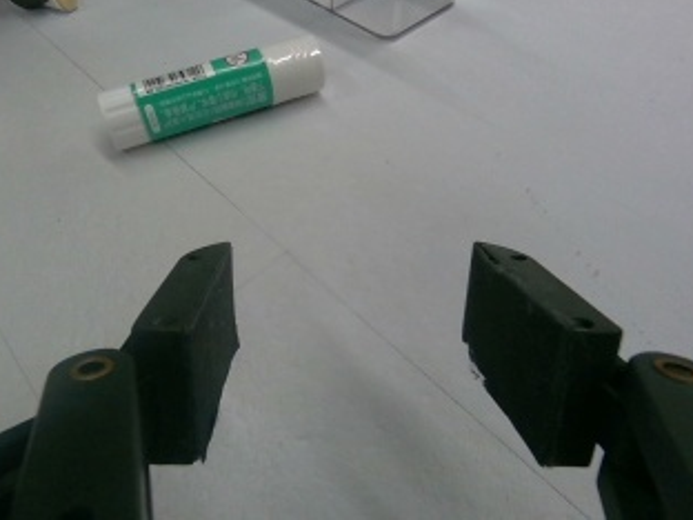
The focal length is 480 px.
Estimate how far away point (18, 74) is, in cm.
25.1
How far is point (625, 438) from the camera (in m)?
0.066
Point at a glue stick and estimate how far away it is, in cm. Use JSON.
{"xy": [176, 103], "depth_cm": 19.9}
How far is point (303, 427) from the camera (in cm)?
14.2
